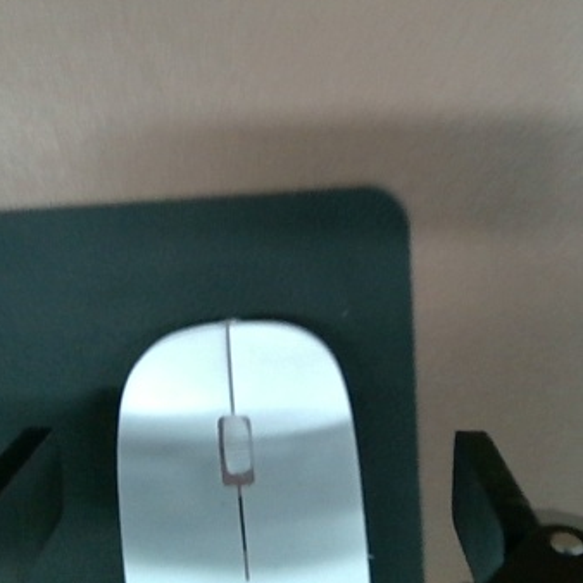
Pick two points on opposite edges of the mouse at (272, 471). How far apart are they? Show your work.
Actual span ≈ 6.0 cm
Endpoints: (118, 481), (359, 467)
Span in the image = √((359 - 118)² + (481 - 467)²) = 241 px
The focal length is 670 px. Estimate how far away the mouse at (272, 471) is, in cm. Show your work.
Depth = focal length · actual span / span in the image = 670 · 6.0 / 241 = 16.7 cm
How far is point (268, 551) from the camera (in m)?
0.167
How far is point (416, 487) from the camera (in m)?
0.184
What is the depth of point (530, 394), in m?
0.185
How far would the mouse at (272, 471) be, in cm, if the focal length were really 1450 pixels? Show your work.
Depth = focal length · actual span / span in the image = 1450 · 6.0 / 241 = 36.1 cm
